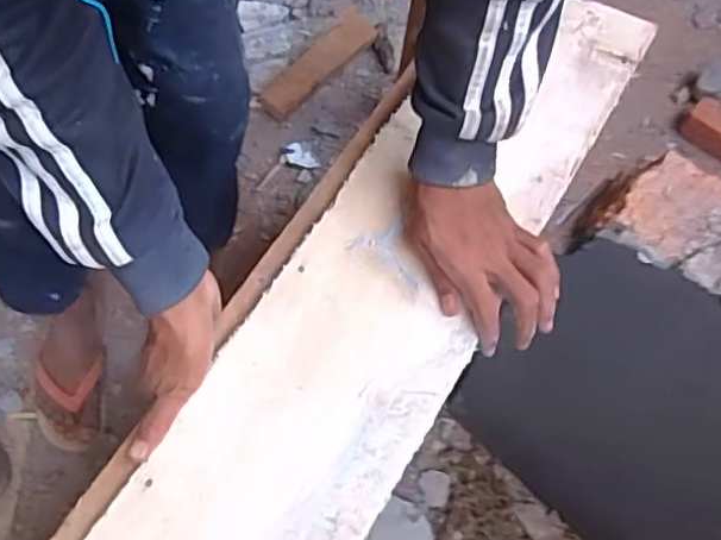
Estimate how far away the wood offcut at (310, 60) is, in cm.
127.2
